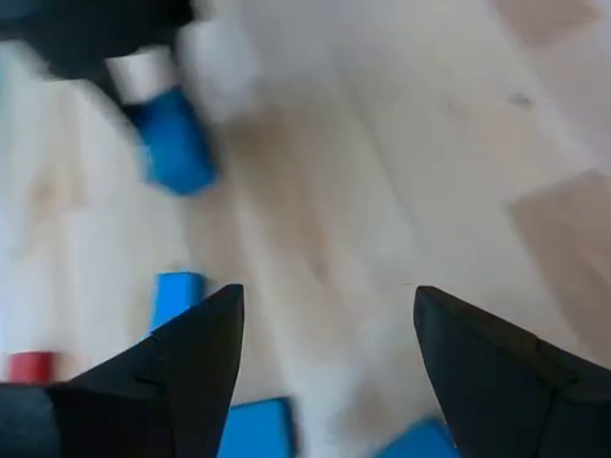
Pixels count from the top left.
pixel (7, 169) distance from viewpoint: 33.4 centimeters
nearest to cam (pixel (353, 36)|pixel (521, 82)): Pixel (521, 82)
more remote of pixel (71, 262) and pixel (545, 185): Pixel (71, 262)
